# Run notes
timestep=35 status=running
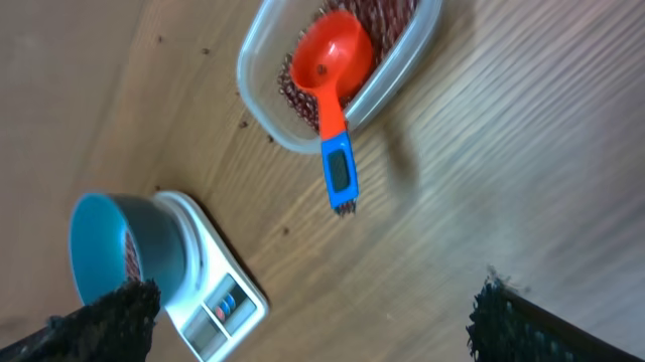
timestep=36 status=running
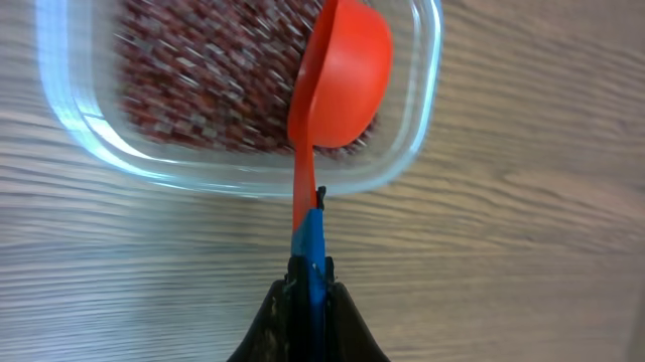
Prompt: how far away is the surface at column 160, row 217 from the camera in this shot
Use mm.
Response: 201 mm

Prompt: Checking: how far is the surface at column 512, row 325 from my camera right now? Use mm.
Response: 319 mm

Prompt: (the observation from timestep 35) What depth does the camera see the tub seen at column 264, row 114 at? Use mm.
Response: 266 mm

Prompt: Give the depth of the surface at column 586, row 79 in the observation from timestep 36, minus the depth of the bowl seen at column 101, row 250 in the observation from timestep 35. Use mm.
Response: -139 mm

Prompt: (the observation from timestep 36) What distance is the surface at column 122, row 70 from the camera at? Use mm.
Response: 180 mm

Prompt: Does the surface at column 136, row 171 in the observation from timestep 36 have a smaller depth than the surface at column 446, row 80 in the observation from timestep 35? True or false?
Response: True

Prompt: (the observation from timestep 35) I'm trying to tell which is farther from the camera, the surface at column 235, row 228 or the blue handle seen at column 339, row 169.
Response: The surface at column 235, row 228

